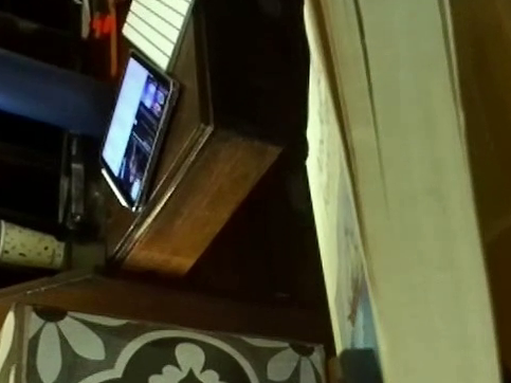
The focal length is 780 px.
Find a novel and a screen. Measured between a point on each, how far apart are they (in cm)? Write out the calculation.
Novel: pixel (424, 238), depth ≈ 13.5 cm
Screen: pixel (139, 132), depth ≈ 110.2 cm
Gap in the image plane ≈ 33.1 cm
Depth gap = 110.2 - 13.5 = 96.7 cm
Distance = √(gap in the image plane² + depth gap²) = √(33.1² + 96.7²) = 102.2 cm
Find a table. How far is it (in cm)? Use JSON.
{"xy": [213, 199], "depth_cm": 106.3}
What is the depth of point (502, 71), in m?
1.512
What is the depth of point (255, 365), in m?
0.309
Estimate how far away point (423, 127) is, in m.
0.135
